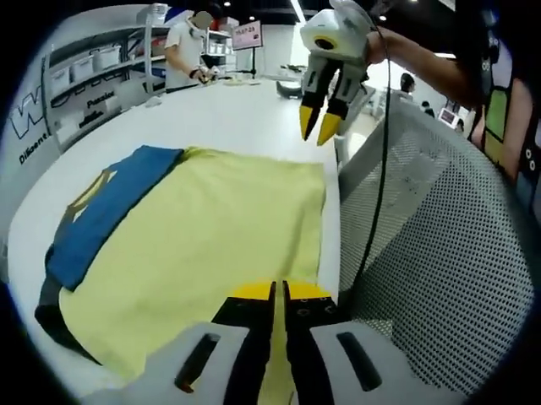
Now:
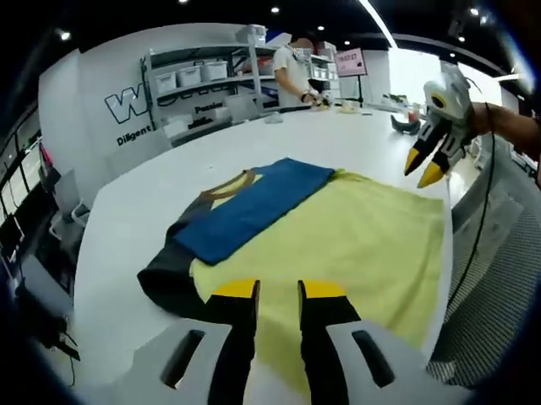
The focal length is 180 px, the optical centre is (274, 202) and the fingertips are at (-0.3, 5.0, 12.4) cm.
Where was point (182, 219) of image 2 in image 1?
[53, 243]
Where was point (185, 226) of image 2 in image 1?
[53, 252]
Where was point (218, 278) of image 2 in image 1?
[81, 305]
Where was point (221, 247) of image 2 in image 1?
[77, 269]
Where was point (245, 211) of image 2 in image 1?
[95, 220]
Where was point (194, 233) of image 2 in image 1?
[59, 258]
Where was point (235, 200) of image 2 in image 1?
[89, 209]
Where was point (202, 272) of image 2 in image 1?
[66, 302]
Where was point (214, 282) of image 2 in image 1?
[77, 310]
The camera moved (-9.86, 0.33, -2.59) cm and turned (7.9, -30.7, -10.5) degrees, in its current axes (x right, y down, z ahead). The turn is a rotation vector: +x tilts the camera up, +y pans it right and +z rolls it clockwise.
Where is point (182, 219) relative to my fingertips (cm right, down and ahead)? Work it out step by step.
Same point in image 1: (53, 243)
Lens distortion: too large to triangulate
Estimated depth ~ 28.3 cm
Right of the camera ~ -16.1 cm
Down from the camera ~ 3.1 cm
From the fingertips = (right, down, depth) - fingertips = (-16.1, 3.1, 28.3) - (-0.3, 5.0, 12.4) = (-15.8, -1.9, 15.9) cm
Would the fingertips close on that exact spot? no
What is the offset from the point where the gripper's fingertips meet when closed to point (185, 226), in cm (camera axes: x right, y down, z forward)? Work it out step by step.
Same point in image 1: (53, 252)
Lens distortion: too large to triangulate
Estimated depth ~ 25.7 cm
Right of the camera ~ -14.0 cm
Down from the camera ~ 3.9 cm
From the fingertips = (right, down, depth) - fingertips = (-14.0, 3.9, 25.7) - (-0.3, 5.0, 12.4) = (-13.7, -1.1, 13.3) cm
Would the fingertips close on that exact spot? no
